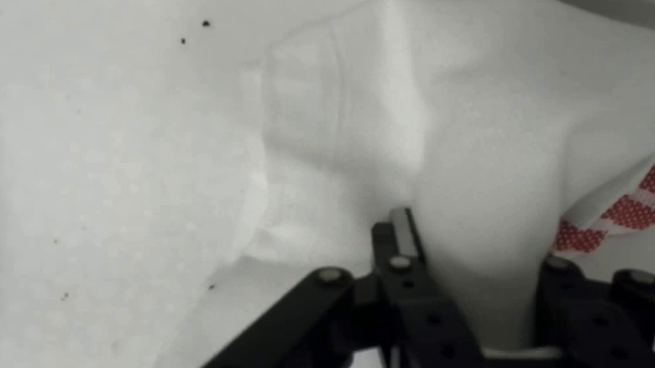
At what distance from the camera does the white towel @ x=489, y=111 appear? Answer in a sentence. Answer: Looking through the camera, the white towel @ x=489, y=111 is about 13.6 cm away.
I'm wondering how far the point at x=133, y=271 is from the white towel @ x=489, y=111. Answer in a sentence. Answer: The straight-line distance between the white towel @ x=489, y=111 and the point at x=133, y=271 is 14.9 cm.
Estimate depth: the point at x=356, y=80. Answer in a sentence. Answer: The point at x=356, y=80 sits 16.3 cm from the camera.
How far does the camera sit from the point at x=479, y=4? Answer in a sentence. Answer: The depth of the point at x=479, y=4 is 14.2 cm.
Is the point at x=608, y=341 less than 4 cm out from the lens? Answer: No
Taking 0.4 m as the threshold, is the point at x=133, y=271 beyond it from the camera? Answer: No
